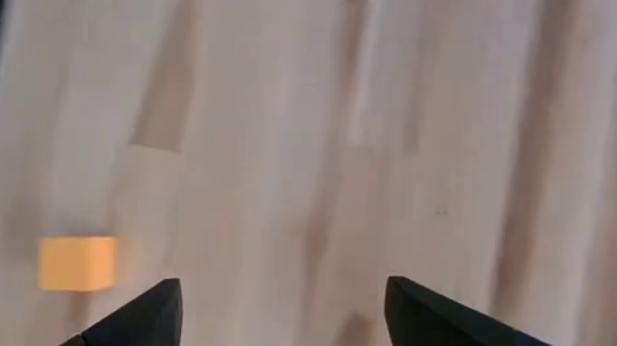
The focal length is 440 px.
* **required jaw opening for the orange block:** 2.8 cm
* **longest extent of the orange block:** 4.0 cm
